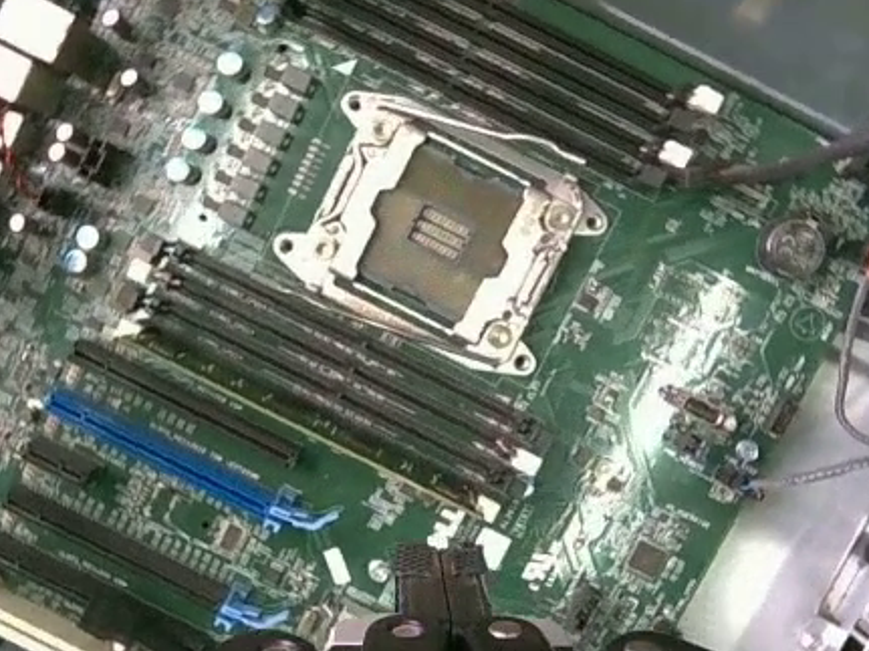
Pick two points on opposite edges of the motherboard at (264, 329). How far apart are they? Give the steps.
True size ≈ 28.6 cm
Edges: (15, 212), (718, 544)
Size in the image = √((718 - 15)² + (544 - 212)²) = 777 px
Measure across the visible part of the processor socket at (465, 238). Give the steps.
True size ≈ 8.4 cm
Edges: (334, 176), (549, 279)
Size in the image = √((549 - 334)² + (279 - 176)²) = 238 px
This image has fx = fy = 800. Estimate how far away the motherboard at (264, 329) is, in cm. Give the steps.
Depth = focal length × true size / size in the image = 800 × 28.6 / 777 = 29.4 cm
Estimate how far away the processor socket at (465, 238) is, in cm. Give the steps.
Depth = focal length × true size / size in the image = 800 × 8.4 / 238 = 28.2 cm
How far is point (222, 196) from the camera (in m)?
0.287
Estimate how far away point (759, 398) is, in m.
0.286
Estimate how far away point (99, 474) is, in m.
0.295
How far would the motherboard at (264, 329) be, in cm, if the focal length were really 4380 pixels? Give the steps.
Depth = focal length × true size / size in the image = 4380 × 28.6 / 777 = 161.2 cm
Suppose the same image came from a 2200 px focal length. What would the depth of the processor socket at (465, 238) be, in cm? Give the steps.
Depth = focal length × true size / size in the image = 2200 × 8.4 / 238 = 77.6 cm
